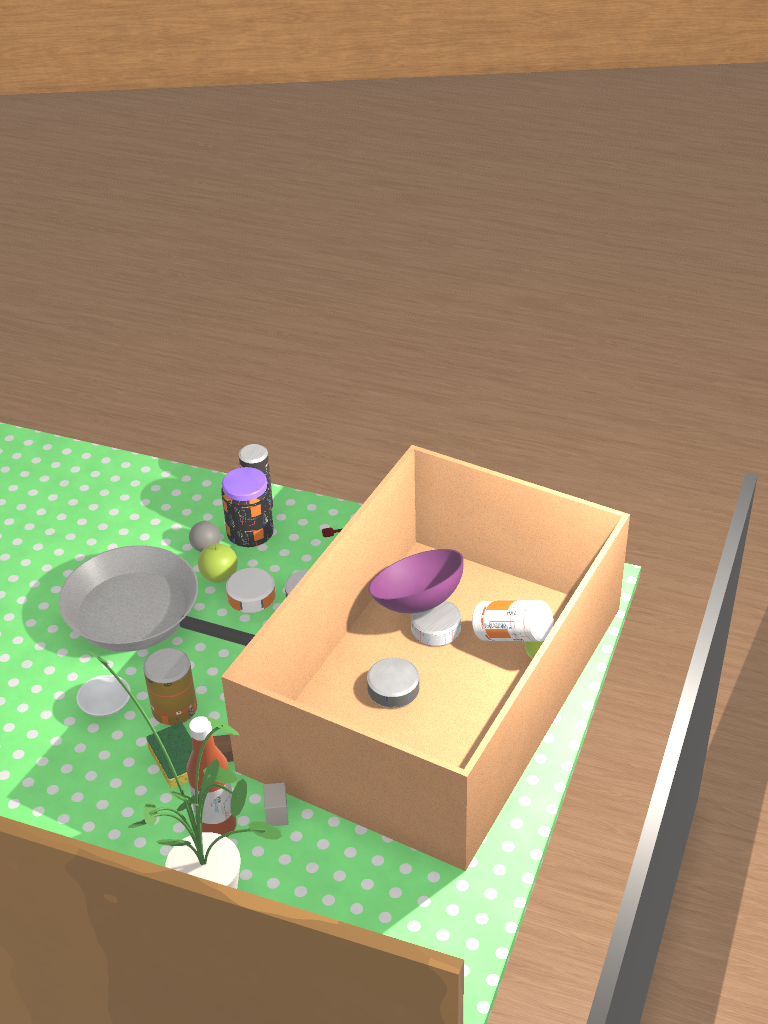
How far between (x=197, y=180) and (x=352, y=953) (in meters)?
3.67

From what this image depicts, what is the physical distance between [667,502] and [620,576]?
124.1cm

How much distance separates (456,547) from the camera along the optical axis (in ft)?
8.68

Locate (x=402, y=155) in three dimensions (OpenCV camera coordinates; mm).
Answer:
(63, -1211, 5036)

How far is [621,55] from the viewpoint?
17.886ft

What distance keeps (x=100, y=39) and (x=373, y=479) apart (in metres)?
2.46

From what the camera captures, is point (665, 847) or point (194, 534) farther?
point (194, 534)

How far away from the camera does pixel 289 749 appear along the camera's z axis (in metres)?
2.20

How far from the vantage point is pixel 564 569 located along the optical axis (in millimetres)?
2546

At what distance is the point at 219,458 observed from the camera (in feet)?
12.64

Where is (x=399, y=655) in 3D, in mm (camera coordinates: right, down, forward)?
(26, 240, 2484)

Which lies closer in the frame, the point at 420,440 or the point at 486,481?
the point at 486,481

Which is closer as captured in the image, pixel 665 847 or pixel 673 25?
pixel 665 847

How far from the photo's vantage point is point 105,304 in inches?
173.46

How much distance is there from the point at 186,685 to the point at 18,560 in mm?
526

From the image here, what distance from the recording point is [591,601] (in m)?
2.35

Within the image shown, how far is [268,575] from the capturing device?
2.59 m
